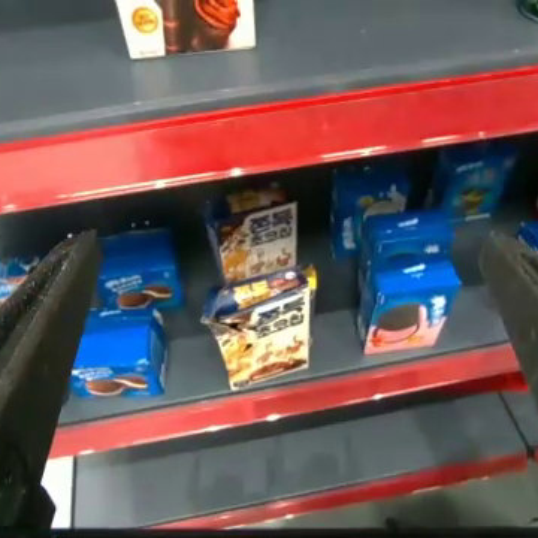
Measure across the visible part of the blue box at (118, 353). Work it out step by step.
Actual size ≈ 10.3 cm
Edges: (118, 311), (118, 395)
Size in pixels = 395 - 311 = 84 px
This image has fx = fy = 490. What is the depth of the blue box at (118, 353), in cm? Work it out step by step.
Distance = focal length * actual size / size in pixels = 490 * 10.3 / 84 = 60.1 cm
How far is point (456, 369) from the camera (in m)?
0.646
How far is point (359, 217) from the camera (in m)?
0.689
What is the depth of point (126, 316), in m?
0.586
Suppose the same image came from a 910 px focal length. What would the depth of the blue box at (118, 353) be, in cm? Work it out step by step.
Distance = focal length * actual size / size in pixels = 910 * 10.3 / 84 = 111.6 cm
